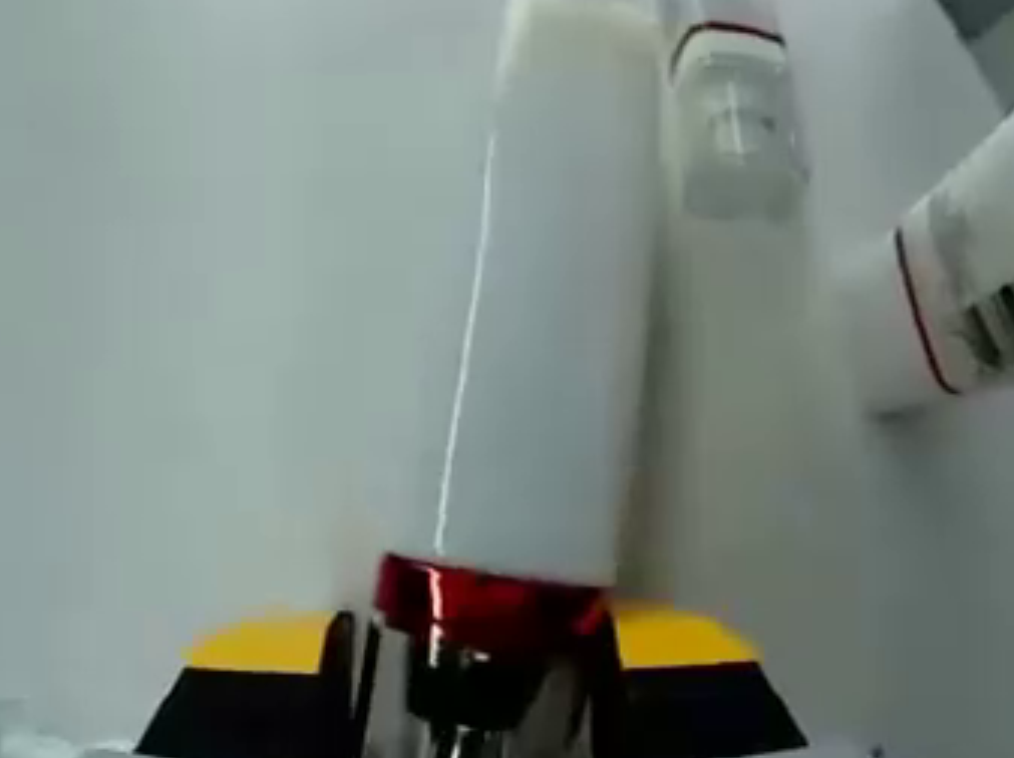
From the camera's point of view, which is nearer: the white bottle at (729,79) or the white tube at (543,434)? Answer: the white tube
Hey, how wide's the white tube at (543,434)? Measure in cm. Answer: about 3.1 cm
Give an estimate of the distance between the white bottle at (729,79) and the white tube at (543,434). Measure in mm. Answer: about 99 mm
